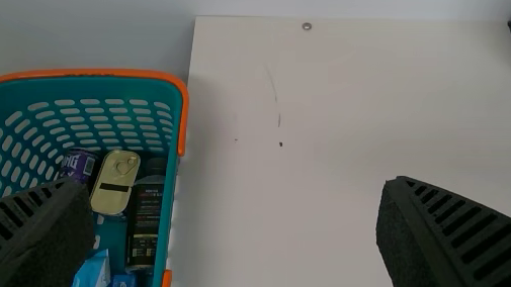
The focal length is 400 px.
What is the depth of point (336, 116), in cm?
52.7
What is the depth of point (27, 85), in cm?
50.2
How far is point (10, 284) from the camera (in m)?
0.076
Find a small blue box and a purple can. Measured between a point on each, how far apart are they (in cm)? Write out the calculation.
Small blue box: at (124, 283), depth ≈ 53.4 cm
Purple can: at (77, 165), depth ≈ 57.8 cm
Difference in the image plane ≈ 18.1 cm
Depth difference = 57.8 − 53.4 = 4.4 cm
Total distance = √(difference in the image plane² + depth difference²) = √(18.1² + 4.4²) = 18.6 cm
